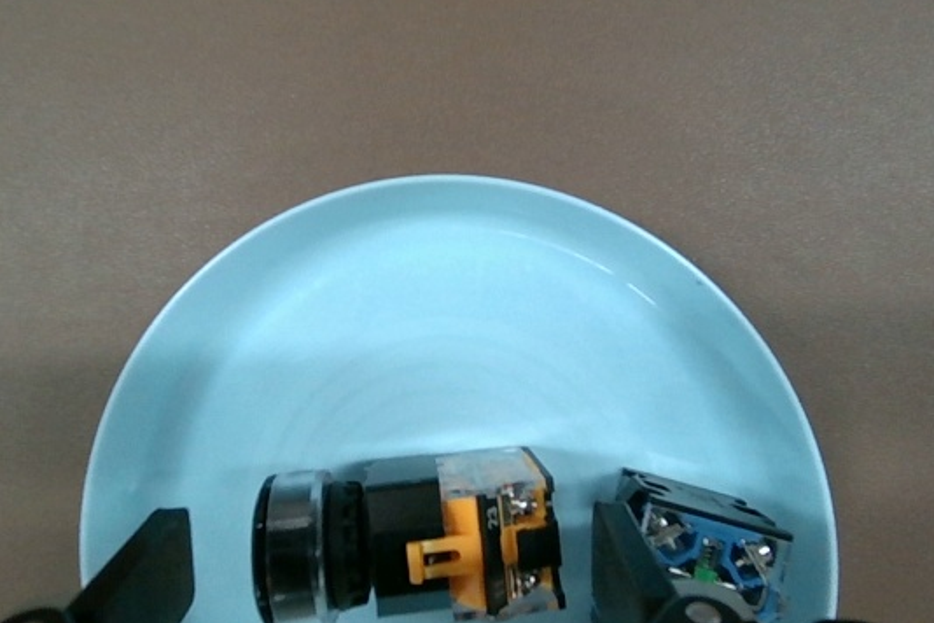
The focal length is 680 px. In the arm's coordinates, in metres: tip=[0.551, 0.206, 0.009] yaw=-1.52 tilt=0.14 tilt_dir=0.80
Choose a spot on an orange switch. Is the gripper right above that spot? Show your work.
Orange switch: at (417, 539)
Going straight down, the gripper lands at: (396, 519)
Gap right in the image ≈ 0.008 m
Gap up in the image ≈ 0.003 m
Image right, in the arm's axes = (cos(yaw), sin(yaw)) = (cos(-1.52), sin(-1.52)) = (0.051, -0.999)
Image up, in the arm's axes = (-sin(yaw), cos(yaw)) = (0.999, 0.051)
Move = gap right · image right + gap up · image up = 0.008 · (0.051, -0.999) + 0.003 · (0.999, 0.051) = (0.003, -0.008) m
New position = tip + move = (0.551, 0.206) + (0.003, -0.008) = (0.554, 0.198) m
Length of the move = √(0.003² + (-0.008)²) = 0.009 m
Lined up (within 0.02 m)? 0.009 < 0.02, so yes
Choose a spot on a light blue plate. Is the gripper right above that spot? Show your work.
Light blue plate: at (452, 291)
Going straight down, the gripper lands at: (396, 519)
Gap right in the image ≈ 0.014 m
Gap up in the image ≈ 0.054 m
Image right, in the arm's axes = (cos(yaw), sin(yaw)) = (cos(-1.52), sin(-1.52)) = (0.051, -0.999)
Image up, in the arm's axes = (-sin(yaw), cos(yaw)) = (0.999, 0.051)
Move = gap right · image right + gap up · image up = 0.014 · (0.051, -0.999) + 0.054 · (0.999, 0.051) = (0.055, -0.011) m
New position = tip + move = (0.551, 0.206) + (0.055, -0.011) = (0.606, 0.195) m
Length of the move = √(0.055² + (-0.011)²) = 0.056 m
Lined up (within 0.02 m)? 0.056 ≥ 0.02, so no
